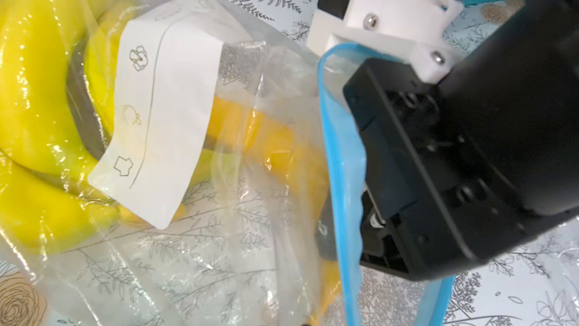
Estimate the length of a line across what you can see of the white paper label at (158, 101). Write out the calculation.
True size ≈ 5.0 cm
Edge pixels: (114, 83), (209, 122)
Size in pixels = sqrt((209 - 114)^2 + (122 - 83)^2) = 103 px
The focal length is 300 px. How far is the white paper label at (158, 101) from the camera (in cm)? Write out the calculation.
Depth = focal length * true size / size in pixels = 300 * 5.0 / 103 = 14.6 cm
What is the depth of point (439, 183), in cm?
8.7
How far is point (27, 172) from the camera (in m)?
0.151
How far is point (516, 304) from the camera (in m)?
0.192
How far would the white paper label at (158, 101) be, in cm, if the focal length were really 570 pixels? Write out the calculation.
Depth = focal length * true size / size in pixels = 570 * 5.0 / 103 = 27.7 cm
